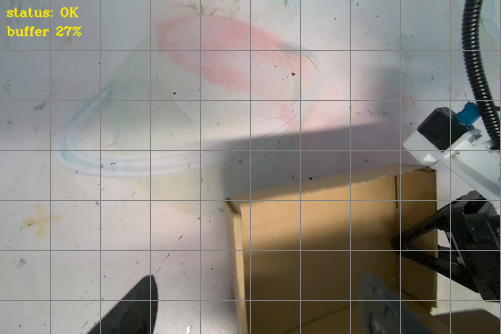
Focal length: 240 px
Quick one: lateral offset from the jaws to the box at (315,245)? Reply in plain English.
6.4cm right, roughly.
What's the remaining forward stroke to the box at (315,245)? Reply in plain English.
It's 11.6cm.
